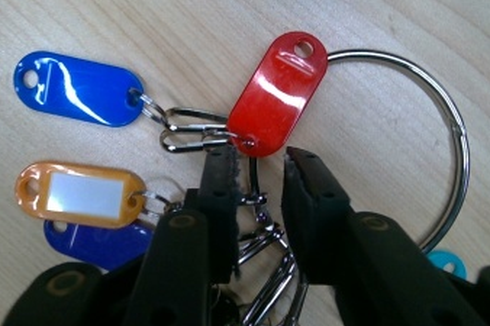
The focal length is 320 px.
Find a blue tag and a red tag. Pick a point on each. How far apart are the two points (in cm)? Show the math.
Blue tag: pixel (73, 87), depth ~ 11.2 cm
Red tag: pixel (271, 102), depth ~ 10.9 cm
Difference across the image ~ 7.1 cm
Depth difference = 11.2 - 10.9 = 0.3 cm
Distance = sqrt(difference across the image**2 + depth difference**2) = sqrt(7.1**2 + 0.3**2) = 7.1 cm
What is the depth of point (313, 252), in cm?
7.5
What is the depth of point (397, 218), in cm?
12.5
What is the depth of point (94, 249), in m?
0.12
